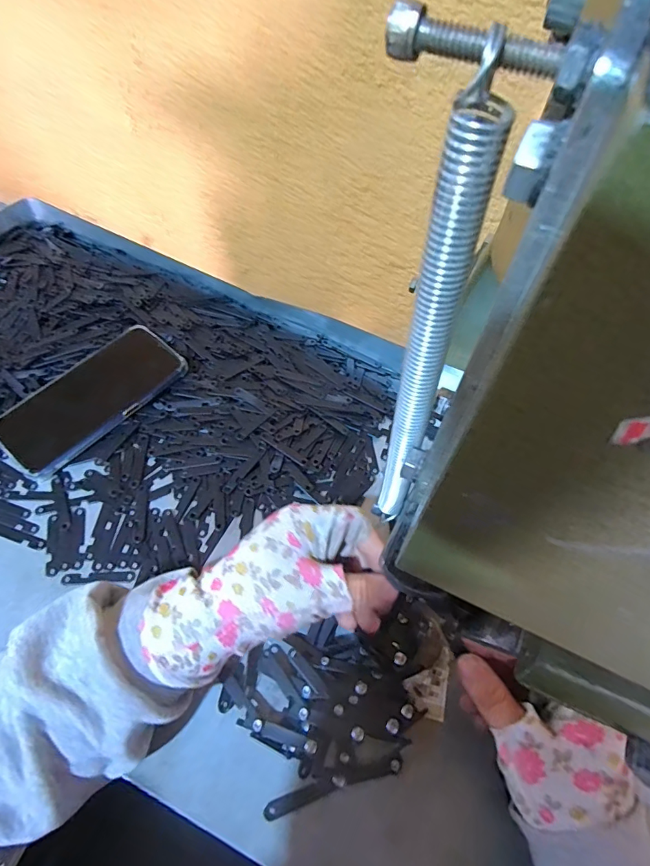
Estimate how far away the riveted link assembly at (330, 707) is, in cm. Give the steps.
Endpoints: (220, 713), (440, 631)
True size: about 15.6 cm
Apparent size = sqrt((440 - 220)^2 + (713 - 631)^2) = 235 px
Focal length: about 460 px
Distance from the camera = focal length * true size / apparent size = 460 * 15.6 / 235 = 30.5 cm
